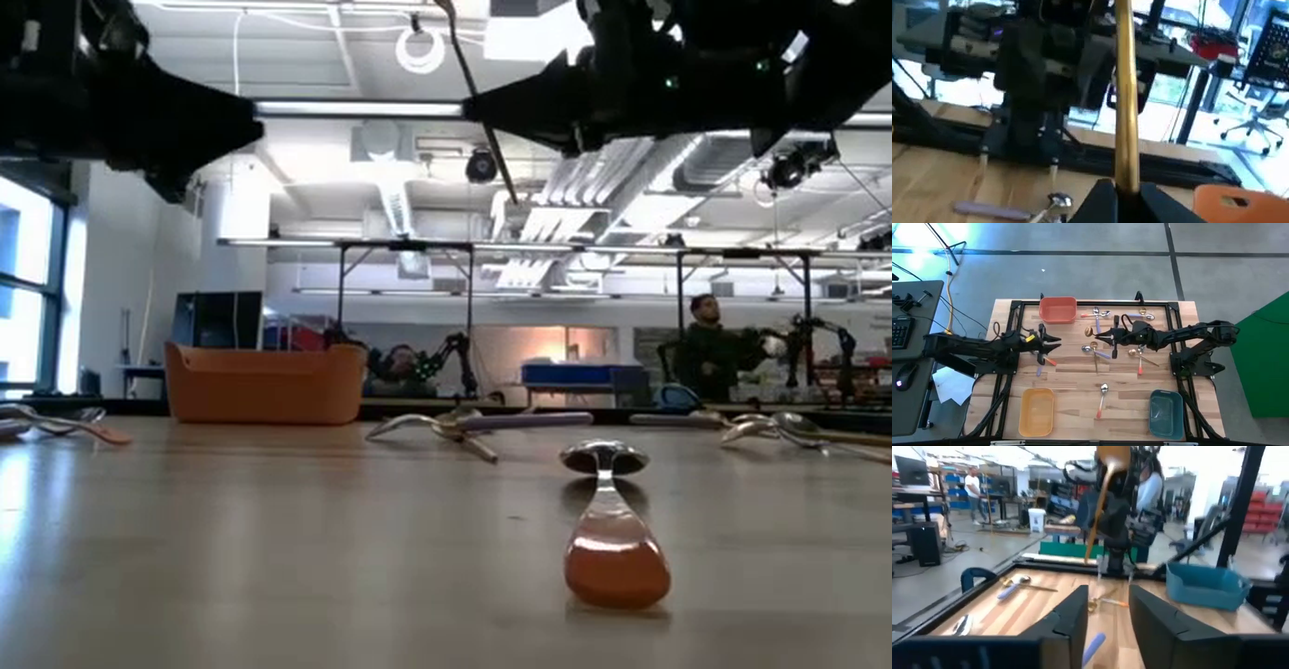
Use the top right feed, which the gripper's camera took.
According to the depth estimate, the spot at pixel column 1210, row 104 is 3.55 meters from the camera.
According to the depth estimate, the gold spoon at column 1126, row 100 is 0.10 meters from the camera.
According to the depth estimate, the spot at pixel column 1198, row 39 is 2.50 meters from the camera.
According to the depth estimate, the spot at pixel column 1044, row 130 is 0.60 meters from the camera.
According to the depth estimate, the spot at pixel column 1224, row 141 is 3.34 meters from the camera.
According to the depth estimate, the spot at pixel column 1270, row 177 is 2.82 meters from the camera.
